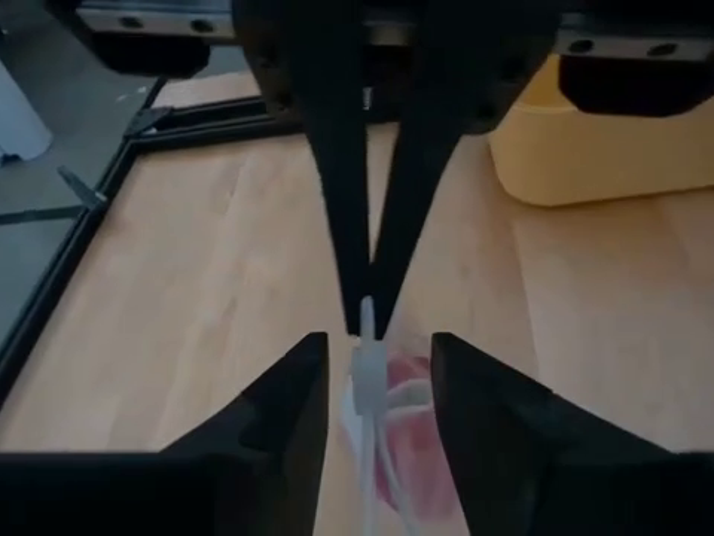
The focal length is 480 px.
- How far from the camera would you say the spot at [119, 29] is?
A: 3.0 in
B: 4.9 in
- B
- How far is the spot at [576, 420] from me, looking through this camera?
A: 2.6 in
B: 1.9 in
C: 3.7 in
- A
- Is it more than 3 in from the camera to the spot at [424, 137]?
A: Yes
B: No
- A
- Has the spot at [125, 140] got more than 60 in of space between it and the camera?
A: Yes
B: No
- B
